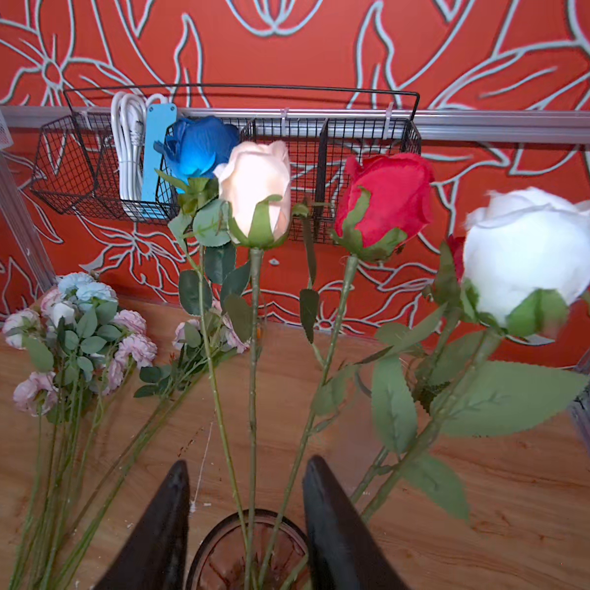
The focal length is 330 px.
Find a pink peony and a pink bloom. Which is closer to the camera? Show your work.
Pink peony: pixel (137, 347), depth ≈ 61.8 cm
Pink bloom: pixel (28, 402), depth ≈ 55.0 cm
Comparison: 55.0 < 61.8
Closer to the camera: pink bloom
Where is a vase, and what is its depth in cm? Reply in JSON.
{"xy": [219, 562], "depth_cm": 24.8}
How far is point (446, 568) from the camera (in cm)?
39.5
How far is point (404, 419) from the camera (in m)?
0.19
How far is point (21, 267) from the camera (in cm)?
84.0
